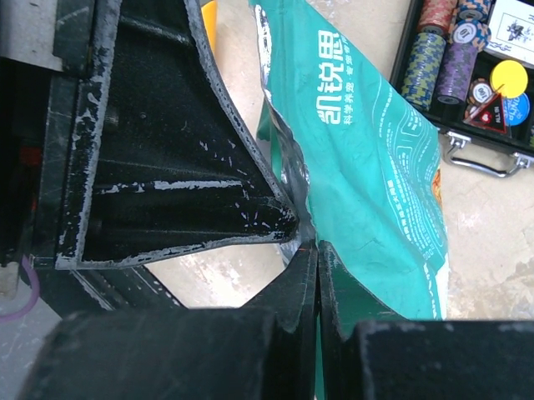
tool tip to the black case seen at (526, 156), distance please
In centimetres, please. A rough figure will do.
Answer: ~43 cm
